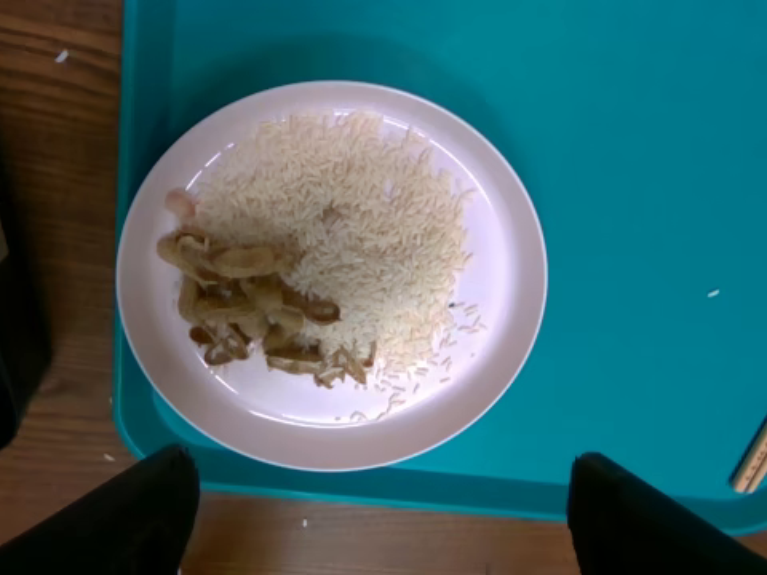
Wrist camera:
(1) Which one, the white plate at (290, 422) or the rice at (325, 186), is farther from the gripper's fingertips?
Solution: The white plate.
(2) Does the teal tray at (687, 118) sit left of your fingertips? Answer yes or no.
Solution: No.
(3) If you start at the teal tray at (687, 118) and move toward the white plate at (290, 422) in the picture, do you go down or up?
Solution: Down.
